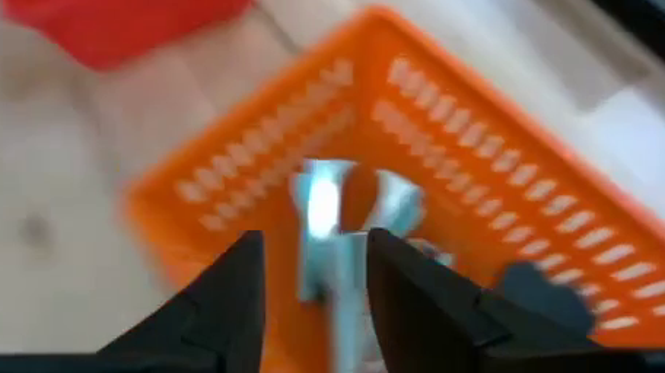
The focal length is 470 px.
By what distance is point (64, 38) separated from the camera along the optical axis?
0.184 m

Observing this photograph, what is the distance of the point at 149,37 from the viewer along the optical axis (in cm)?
21.3

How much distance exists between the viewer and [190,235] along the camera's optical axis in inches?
6.57

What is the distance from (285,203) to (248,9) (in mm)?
109

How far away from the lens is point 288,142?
182 millimetres

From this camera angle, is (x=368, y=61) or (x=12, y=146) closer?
(x=368, y=61)

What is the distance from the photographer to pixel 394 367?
91 millimetres

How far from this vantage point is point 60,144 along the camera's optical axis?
207 millimetres

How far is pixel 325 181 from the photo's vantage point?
0.572 ft

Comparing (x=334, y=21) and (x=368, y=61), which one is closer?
(x=368, y=61)

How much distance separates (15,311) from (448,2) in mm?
245

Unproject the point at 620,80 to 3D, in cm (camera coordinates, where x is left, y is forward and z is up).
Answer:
(-13.0, 22.9, 4.8)

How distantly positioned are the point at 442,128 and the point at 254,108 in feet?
0.236

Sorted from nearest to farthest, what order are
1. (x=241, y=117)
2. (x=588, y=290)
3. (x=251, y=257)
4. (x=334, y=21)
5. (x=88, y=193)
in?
1. (x=251, y=257)
2. (x=241, y=117)
3. (x=588, y=290)
4. (x=88, y=193)
5. (x=334, y=21)

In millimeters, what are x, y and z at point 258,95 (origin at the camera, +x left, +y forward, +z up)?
(25, 154, 30)

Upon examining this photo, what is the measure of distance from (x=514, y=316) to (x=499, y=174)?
0.110 meters

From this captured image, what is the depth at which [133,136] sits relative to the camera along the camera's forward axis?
210 millimetres
